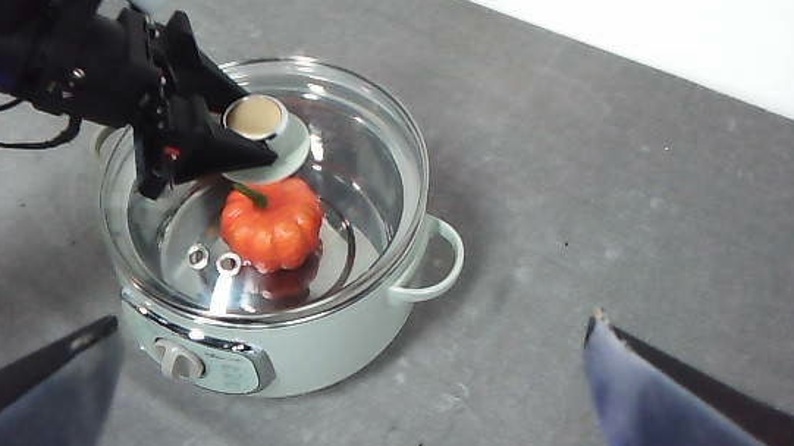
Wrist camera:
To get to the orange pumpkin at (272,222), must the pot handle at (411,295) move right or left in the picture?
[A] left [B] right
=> A
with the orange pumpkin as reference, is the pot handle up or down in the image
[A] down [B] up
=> A
